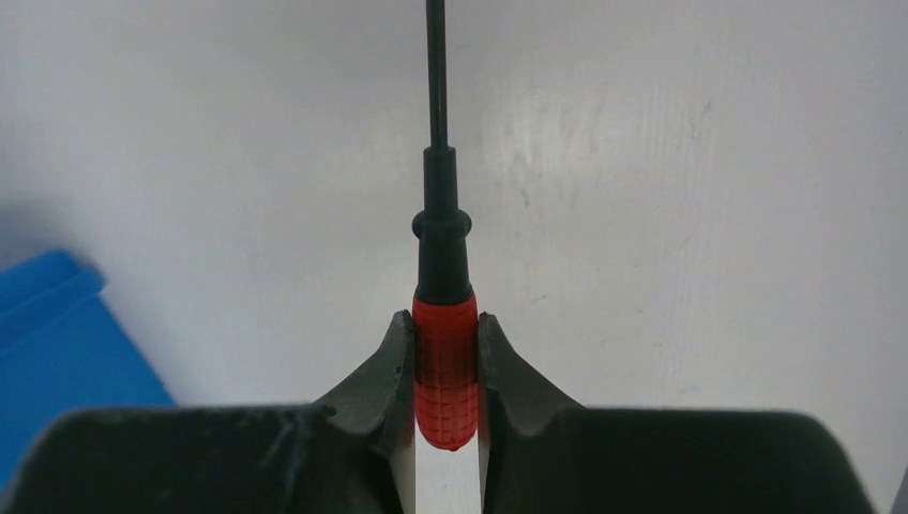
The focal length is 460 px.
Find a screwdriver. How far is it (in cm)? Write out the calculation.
Position in the image: (444, 354)
Endpoints: (412, 225), (470, 225)
Size in the image = 470 − 412 = 58 px
Real size ≈ 1.6 cm
Depth = focal length × real size / size in the image = 460 × 1.6 / 58 = 12.7 cm
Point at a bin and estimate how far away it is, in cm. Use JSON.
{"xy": [65, 343], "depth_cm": 25.5}
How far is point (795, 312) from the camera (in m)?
0.307
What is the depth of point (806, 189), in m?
0.273
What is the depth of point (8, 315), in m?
0.226
